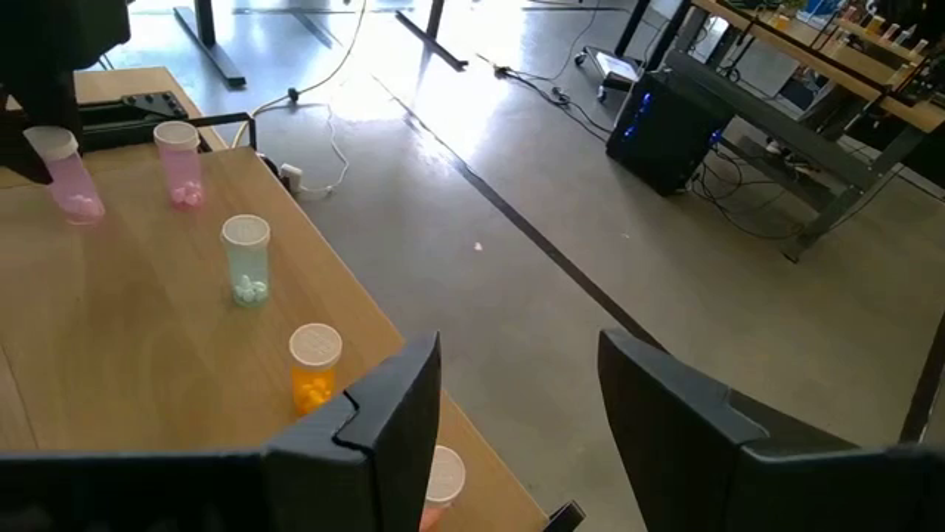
Q: From the camera's view, is the claim 'the white cap near (316, 339) is not right of the pink bottle near (174, 133)' mistaken?
A: Yes
Q: If a vertical line is drawn on the image halfway between the white cap near (316, 339) and the pink bottle near (174, 133), is the pink bottle near (174, 133) to its right or left?
A: Left
